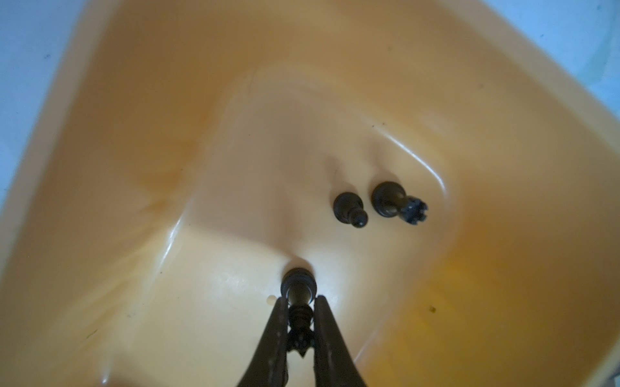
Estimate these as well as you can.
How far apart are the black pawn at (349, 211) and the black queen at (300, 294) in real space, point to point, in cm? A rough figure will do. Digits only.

5

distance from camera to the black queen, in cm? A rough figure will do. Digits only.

11

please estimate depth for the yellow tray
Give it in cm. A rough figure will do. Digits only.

6

